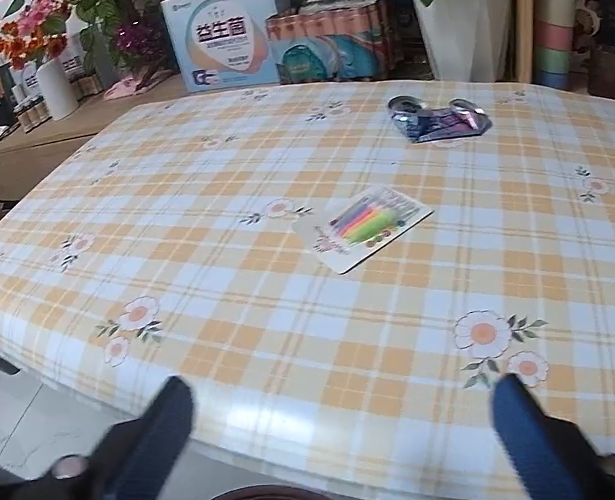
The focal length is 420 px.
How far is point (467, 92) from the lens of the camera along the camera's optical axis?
561 mm

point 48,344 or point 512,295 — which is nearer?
point 512,295

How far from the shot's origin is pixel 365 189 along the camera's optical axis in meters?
0.41

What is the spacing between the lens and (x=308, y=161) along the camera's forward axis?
46.9 centimetres

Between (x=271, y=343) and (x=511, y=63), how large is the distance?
648 millimetres

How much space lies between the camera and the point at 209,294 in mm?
335

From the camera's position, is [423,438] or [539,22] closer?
[423,438]

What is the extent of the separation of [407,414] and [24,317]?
1.257 feet

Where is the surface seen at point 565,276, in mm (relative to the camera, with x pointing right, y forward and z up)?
(192, 273, -19)

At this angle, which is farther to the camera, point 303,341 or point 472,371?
point 303,341

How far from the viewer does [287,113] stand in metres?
0.59

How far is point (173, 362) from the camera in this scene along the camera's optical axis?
287 millimetres

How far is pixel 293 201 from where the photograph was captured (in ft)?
1.35

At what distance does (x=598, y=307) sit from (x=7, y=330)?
21.83 inches

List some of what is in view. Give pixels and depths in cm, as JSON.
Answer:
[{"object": "crumpled dark blue wrapper", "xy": [439, 116], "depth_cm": 48.7}]

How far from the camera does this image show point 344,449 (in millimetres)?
222

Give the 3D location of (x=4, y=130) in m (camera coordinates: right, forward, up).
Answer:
(-1.231, 1.324, 0.489)

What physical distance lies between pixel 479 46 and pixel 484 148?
0.27 m
